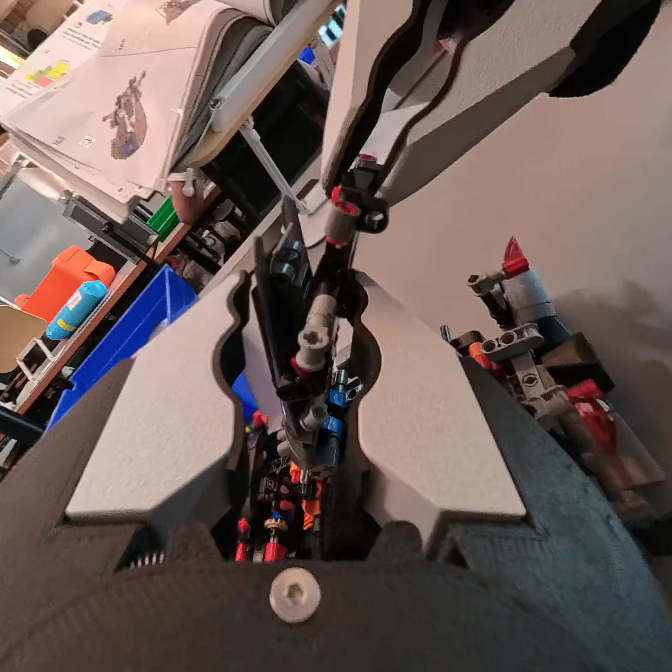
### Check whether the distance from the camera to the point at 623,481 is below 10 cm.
no

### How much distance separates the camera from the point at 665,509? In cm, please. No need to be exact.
13 cm

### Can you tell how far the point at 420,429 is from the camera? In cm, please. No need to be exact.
8 cm

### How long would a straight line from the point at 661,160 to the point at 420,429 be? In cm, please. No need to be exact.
23 cm

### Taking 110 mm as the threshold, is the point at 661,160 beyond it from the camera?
yes

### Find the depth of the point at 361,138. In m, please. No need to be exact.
0.12 m

